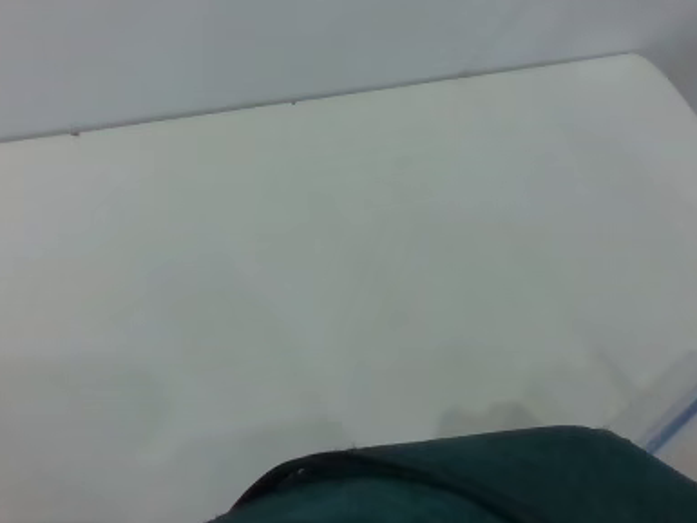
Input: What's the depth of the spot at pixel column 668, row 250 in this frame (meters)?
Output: 0.683
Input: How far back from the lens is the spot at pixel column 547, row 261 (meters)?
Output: 0.604
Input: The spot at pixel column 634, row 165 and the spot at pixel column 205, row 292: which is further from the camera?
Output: spot at pixel column 634, row 165
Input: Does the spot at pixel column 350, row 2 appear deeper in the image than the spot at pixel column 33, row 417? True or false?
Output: True
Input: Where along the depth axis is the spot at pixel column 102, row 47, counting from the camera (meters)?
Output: 0.422
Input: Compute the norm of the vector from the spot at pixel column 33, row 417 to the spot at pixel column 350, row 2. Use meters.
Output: 0.241
